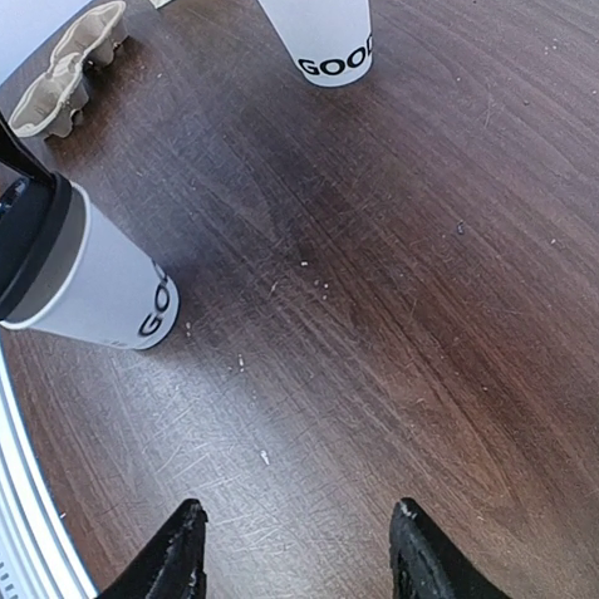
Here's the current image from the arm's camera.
- the black lid ahead of fingertips along the approach axis: 10.6 centimeters
- lateral gap from the jaws to the black lid: left by 13.2 centimeters
- the black lid vertical misalignment, end effector frame: up by 4.3 centimeters
